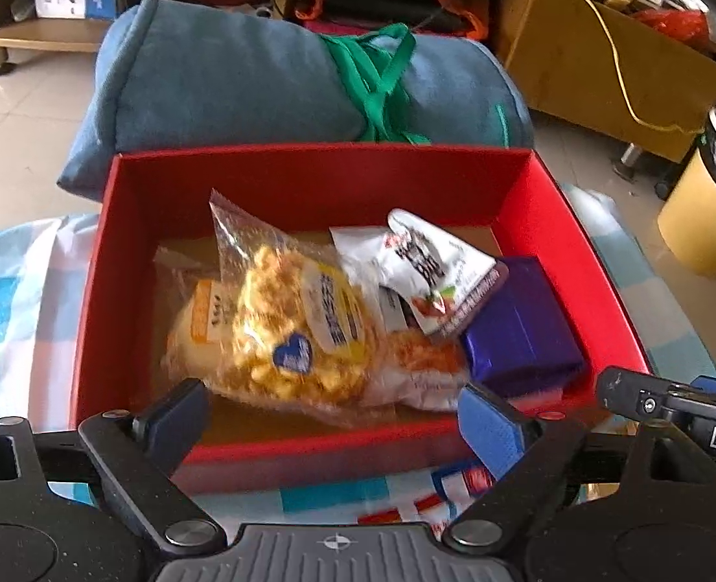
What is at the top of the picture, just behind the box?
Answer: It is a rolled-up blue-grey cushion or fabric bundle tied with a green ribbon.
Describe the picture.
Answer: An open gripper is in front of a red box of packaged snacks on a checked cloth, with a blue-grey fabric roll tied in green behind it.
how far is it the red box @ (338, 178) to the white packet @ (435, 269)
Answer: approx. 8.6 cm
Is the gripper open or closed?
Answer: The gripper is open.
